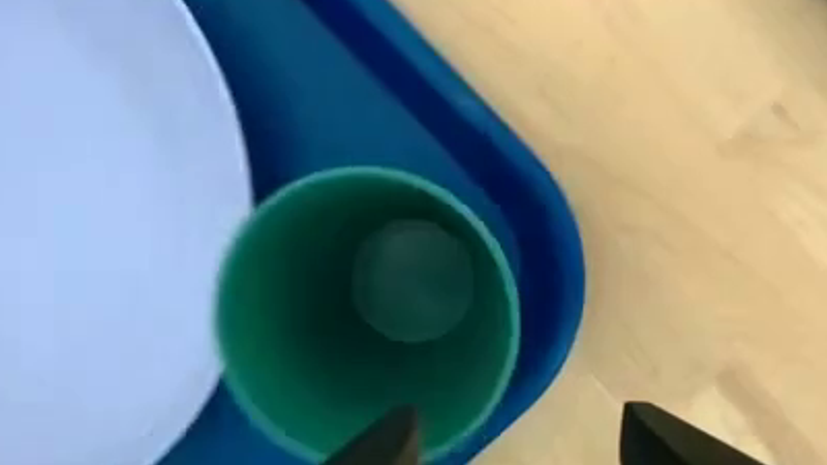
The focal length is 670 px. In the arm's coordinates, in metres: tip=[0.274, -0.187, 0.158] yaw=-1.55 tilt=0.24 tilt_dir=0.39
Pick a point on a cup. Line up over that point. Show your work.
Cup: at (364, 298)
Spot straight below the gripper: (517, 351)
Offset right in the picture ≈ -0.060 m
Offset up in the picture ≈ 0.003 m
Picture right, in the arm's axes = (cos(yaw), sin(yaw)) = (cos(-1.55), sin(-1.55)) = (0.021, -1.000)
Picture up, in the arm's axes = (-sin(yaw), cos(yaw)) = (1.000, 0.021)
Move = offset right · picture right + offset up · picture up = -0.060 · (0.021, -1.000) + 0.003 · (1.000, 0.021) = (0.002, 0.060) m
Goal = tip + move = (0.274, -0.187) + (0.002, 0.060) = (0.276, -0.127) m
Length of the move = √(0.002² + 0.060²) = 0.060 m
Lined up to begin with (within 0.02 m)? 0.060 ≥ 0.02, so no
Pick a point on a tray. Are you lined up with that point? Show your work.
Tray: at (352, 98)
Spot straight below the gripper: (517, 351)
Offset right in the picture ≈ -0.064 m
Offset up in the picture ≈ 0.080 m
Picture right, in the arm's axes = (cos(yaw), sin(yaw)) = (cos(-1.55), sin(-1.55)) = (0.021, -1.000)
Picture up, in the arm's axes = (-sin(yaw), cos(yaw)) = (1.000, 0.021)
Move = offset right · picture right + offset up · picture up = -0.064 · (0.021, -1.000) + 0.080 · (1.000, 0.021) = (0.079, 0.066) m
Goal = tip + move = (0.274, -0.187) + (0.079, 0.066) = (0.353, -0.121) m
Length of the move = √(0.079² + 0.066²) = 0.103 m
Lined up (within 0.02 m)? 0.103 ≥ 0.02, so no
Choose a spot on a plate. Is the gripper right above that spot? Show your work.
Plate: at (21, 197)
Spot straight below the gripper: (517, 351)
Offset right in the picture ≈ -0.198 m
Offset up in the picture ≈ 0.043 m
Picture right, in the arm's axes = (cos(yaw), sin(yaw)) = (cos(-1.55), sin(-1.55)) = (0.021, -1.000)
Picture up, in the arm's axes = (-sin(yaw), cos(yaw)) = (1.000, 0.021)
Move = offset right · picture right + offset up · picture up = -0.198 · (0.021, -1.000) + 0.043 · (1.000, 0.021) = (0.039, 0.199) m
Goal = tip + move = (0.274, -0.187) + (0.039, 0.199) = (0.313, 0.012) m
Length of the move = √(0.039² + 0.199²) = 0.203 m
Lined up (within 0.02 m)? 0.203 ≥ 0.02, so no
